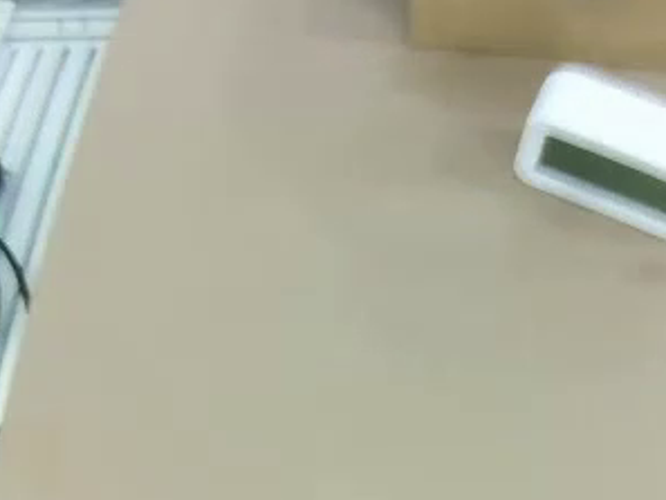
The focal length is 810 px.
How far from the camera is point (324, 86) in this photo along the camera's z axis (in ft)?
1.930

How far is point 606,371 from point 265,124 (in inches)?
11.19

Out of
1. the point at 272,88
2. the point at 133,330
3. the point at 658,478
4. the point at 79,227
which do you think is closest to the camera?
the point at 658,478

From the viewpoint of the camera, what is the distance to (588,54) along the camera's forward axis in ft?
1.957

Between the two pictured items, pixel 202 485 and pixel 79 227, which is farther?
pixel 79 227

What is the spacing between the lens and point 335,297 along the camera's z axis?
0.500 m

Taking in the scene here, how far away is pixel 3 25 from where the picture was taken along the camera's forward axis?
2.677 feet

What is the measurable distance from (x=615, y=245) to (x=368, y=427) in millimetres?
205

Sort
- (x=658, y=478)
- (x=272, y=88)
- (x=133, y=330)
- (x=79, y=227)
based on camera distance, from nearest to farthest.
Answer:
(x=658, y=478), (x=133, y=330), (x=79, y=227), (x=272, y=88)

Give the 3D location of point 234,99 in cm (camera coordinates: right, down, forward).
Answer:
(-7.1, -11.0, 58.4)

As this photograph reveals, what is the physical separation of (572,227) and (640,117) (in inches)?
3.42

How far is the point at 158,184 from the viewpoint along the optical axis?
546mm

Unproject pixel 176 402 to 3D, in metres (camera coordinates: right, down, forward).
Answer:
(-0.092, 0.089, 0.466)

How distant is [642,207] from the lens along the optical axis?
506mm

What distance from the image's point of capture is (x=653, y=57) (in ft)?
1.925

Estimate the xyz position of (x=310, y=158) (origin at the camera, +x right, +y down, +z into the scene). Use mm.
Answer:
(-15, -63, 555)

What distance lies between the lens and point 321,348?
1.584 feet

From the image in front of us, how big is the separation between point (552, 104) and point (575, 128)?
2.2cm

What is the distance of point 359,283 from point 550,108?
16.1cm

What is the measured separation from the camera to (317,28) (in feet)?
2.034

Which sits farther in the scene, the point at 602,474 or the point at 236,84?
the point at 236,84

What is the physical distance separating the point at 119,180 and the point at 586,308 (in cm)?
32.1
